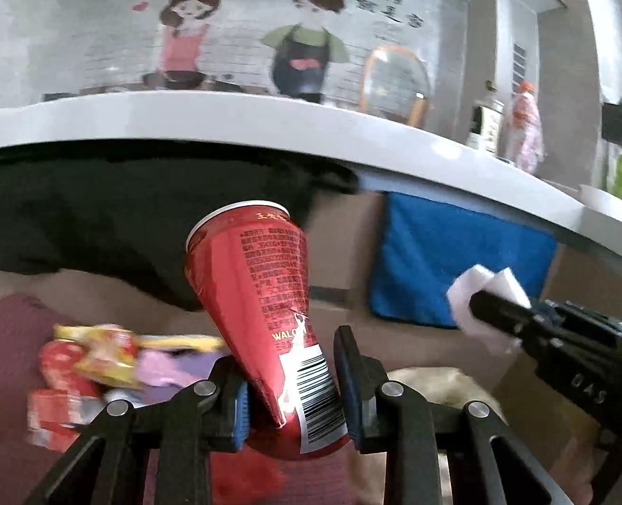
Question: Between the dented red drink can at (268, 306) and the blue towel at (453, 263), which is at greater depth? Reply in plain English.
Answer: Of the pair the dented red drink can at (268, 306) and the blue towel at (453, 263), the one farther out is the blue towel.

Question: Between the surface at (518, 289) and the pale plastic trash bag at (439, 386), what's closest to the camera? Reply in plain English.
Answer: Between the surface at (518, 289) and the pale plastic trash bag at (439, 386), the lens is nearest to the surface at (518, 289).

Question: Camera-wise, the surface at (396, 361) or the surface at (207, 20), which is closer? Reply in plain English.
Answer: Between the surface at (396, 361) and the surface at (207, 20), the lens is nearest to the surface at (396, 361).

